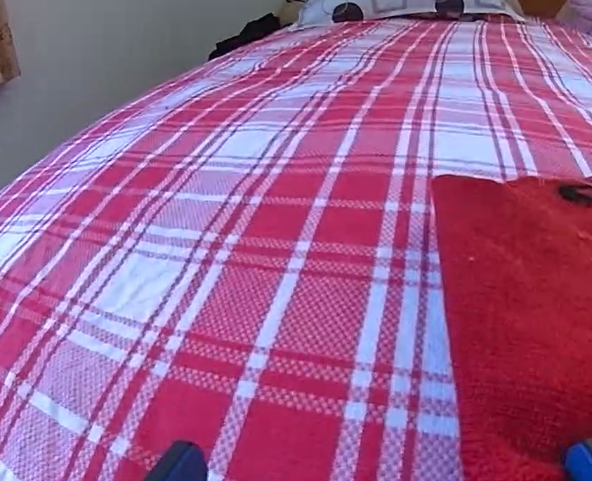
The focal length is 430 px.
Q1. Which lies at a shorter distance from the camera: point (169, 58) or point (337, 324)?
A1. point (337, 324)

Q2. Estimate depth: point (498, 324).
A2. 12.8 centimeters

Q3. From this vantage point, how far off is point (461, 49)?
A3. 63.7 centimeters

